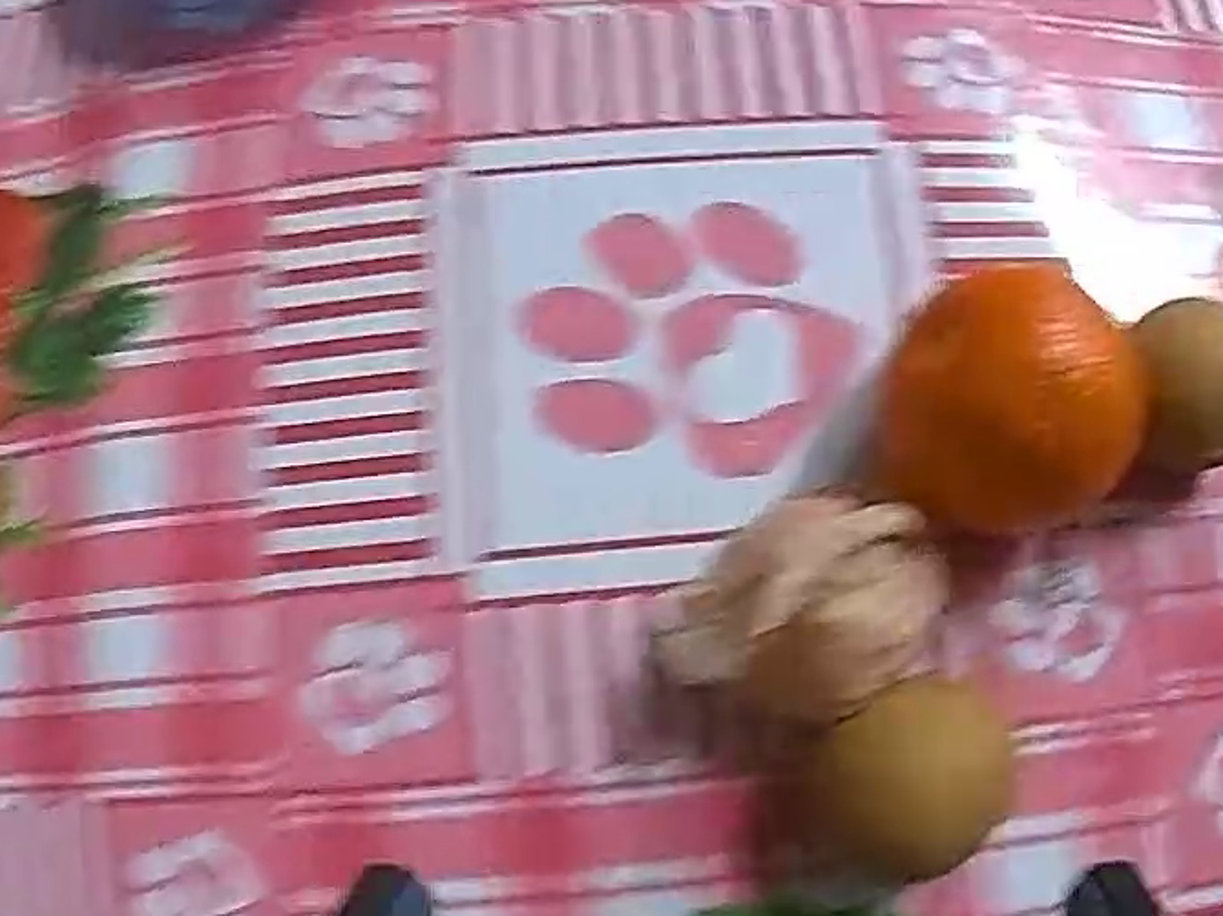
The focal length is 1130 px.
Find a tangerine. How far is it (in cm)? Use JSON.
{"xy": [1010, 418], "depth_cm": 13.5}
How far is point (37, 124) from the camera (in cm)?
15.9
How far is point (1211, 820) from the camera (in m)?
0.16
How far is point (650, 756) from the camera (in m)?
0.15
